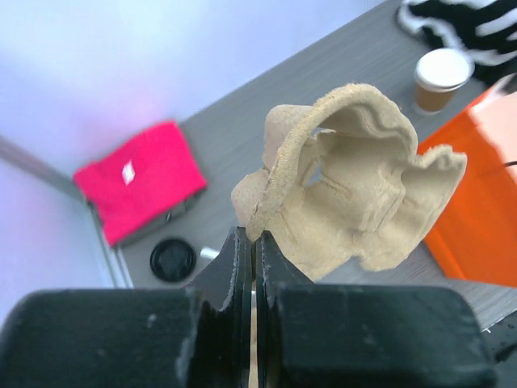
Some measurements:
[request] how wide is the black lid near (173, 258), more than 5 cm?
[reply] Yes
[request] depth from camera for the black lid near (173, 258)
A rough figure will do.
[reply] Around 64 cm
